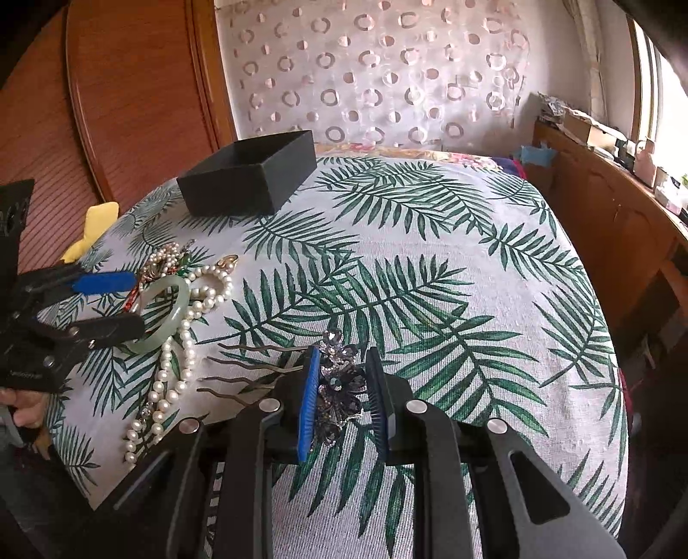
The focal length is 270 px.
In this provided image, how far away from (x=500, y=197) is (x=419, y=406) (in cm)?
26.3

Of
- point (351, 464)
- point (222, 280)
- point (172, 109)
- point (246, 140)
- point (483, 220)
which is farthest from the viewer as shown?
point (172, 109)

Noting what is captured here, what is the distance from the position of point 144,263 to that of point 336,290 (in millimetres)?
224

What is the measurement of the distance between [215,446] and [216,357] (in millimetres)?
91

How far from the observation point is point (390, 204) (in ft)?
0.793

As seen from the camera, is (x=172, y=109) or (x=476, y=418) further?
(x=172, y=109)

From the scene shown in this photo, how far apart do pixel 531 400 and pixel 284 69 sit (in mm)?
2336

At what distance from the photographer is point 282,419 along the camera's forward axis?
75 mm

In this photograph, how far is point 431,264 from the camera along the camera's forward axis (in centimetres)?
17.9

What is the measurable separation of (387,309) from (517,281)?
9.9cm

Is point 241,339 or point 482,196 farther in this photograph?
point 482,196

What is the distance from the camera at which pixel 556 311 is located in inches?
5.39

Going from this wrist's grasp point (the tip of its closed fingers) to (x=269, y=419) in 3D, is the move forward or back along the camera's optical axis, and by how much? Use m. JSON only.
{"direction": "back", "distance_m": 0.058}

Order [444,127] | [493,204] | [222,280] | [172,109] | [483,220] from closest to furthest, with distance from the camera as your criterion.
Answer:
[222,280] → [483,220] → [493,204] → [172,109] → [444,127]

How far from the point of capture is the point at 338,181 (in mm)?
294

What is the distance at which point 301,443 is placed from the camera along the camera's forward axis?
0.223 ft

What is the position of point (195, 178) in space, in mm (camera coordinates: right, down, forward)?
(-159, -120, 235)

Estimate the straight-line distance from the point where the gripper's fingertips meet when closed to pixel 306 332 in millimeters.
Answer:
34

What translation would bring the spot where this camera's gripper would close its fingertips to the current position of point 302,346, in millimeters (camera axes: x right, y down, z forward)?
(-24, -5, 16)

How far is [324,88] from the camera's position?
1593mm

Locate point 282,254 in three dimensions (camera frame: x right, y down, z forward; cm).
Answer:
(-4.8, -2.8, 20.6)

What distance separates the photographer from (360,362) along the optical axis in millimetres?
134

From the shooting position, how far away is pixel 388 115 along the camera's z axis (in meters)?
1.661

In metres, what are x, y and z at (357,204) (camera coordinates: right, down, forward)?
(0.014, -0.083, 0.248)

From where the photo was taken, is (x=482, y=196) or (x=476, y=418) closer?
(x=476, y=418)

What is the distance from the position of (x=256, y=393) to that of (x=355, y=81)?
211.6 cm

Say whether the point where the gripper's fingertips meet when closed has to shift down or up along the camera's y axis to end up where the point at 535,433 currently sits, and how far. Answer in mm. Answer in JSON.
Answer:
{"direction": "down", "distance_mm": 35}
